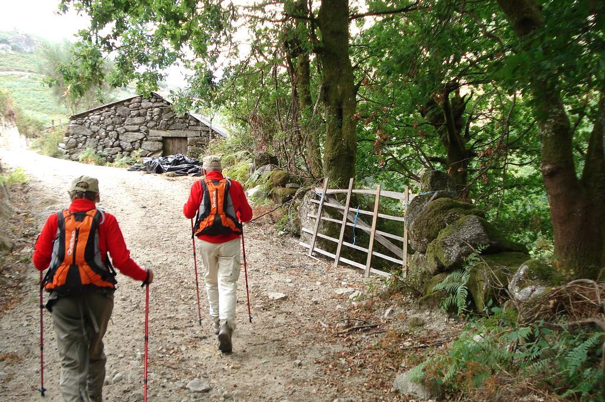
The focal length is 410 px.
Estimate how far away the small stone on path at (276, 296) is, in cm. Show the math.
Edges: (268, 296), (287, 295)
Actual size ≈ 31.0 cm
Size in pixels = √((287 − 268)² + (296 − 295)²) = 19 px
Distance from the camera = focal length × actual size / size in pixels = 410 × 31.0 / 19 = 668.9 cm
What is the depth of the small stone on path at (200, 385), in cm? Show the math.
Edges: (186, 385), (211, 386)
Actual size ≈ 24.1 cm
Size in pixels = √((211 − 186)² + (386 − 385)²) = 25 px
Distance from the camera = focal length × actual size / size in pixels = 410 × 24.1 / 25 = 395.2 cm
